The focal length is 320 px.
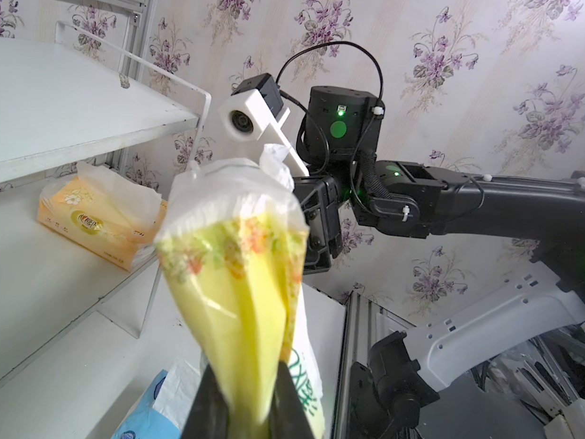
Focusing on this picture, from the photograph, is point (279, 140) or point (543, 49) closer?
point (279, 140)

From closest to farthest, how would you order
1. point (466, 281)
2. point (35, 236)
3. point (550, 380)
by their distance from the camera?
1. point (35, 236)
2. point (466, 281)
3. point (550, 380)

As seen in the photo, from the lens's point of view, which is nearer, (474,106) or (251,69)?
(474,106)

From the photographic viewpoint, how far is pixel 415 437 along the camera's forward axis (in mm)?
559

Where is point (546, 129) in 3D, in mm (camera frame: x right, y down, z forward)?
(462, -157, 642)

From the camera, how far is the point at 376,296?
2.751ft

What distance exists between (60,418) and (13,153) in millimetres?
342

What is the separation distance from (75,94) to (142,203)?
0.143 metres

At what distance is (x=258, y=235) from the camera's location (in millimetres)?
73

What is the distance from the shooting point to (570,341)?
1.110m

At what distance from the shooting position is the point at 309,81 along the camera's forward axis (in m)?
0.698

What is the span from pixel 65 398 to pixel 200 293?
0.436 meters

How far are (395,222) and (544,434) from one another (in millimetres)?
682

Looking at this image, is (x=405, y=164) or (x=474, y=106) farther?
(x=474, y=106)

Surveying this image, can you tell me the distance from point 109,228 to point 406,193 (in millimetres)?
317

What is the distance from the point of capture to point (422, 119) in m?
0.681

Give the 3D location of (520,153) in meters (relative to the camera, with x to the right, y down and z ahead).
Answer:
(0.430, -0.120, 0.665)

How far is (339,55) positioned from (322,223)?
54.0 centimetres

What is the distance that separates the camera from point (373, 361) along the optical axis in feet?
1.654

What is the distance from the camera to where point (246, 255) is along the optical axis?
70 mm

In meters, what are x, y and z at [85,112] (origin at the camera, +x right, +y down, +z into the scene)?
(-0.159, -0.077, 0.222)

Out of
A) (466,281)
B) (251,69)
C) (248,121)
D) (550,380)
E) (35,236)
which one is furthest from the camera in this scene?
(550,380)

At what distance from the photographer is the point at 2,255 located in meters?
0.288
